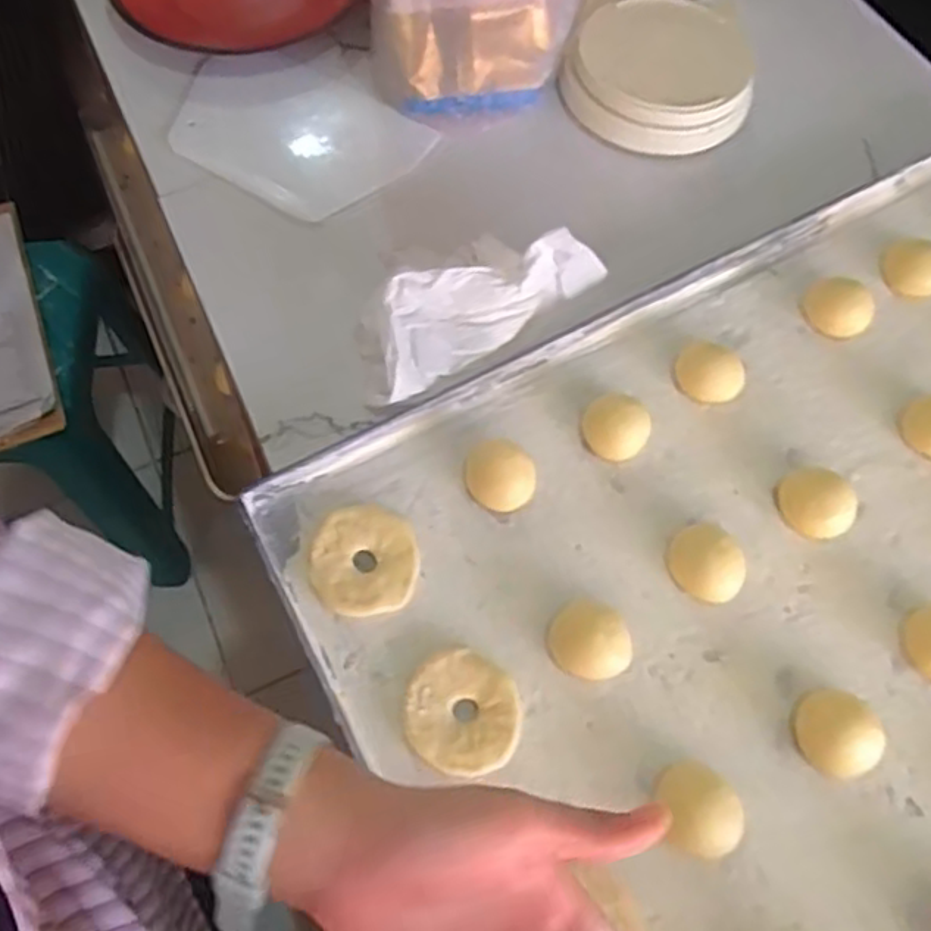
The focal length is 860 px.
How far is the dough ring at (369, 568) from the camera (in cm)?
47.8
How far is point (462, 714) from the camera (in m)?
0.436
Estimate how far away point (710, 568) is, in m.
0.461
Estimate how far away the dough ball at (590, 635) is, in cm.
45.6
